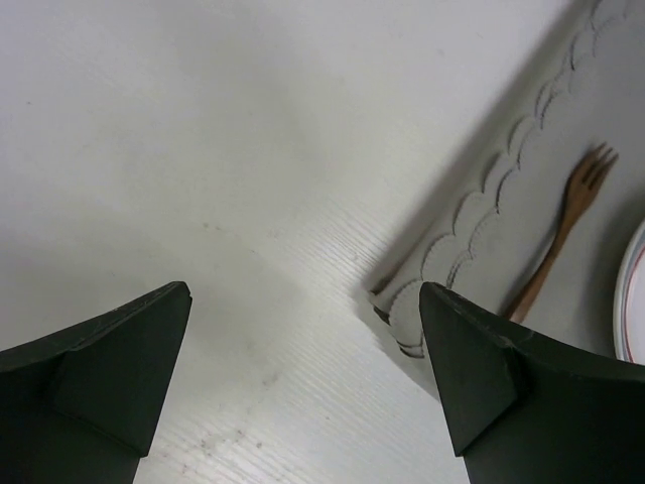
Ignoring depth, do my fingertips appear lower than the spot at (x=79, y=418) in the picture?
no
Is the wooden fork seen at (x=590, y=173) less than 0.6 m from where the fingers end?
yes
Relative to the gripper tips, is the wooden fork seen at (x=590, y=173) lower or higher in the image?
higher
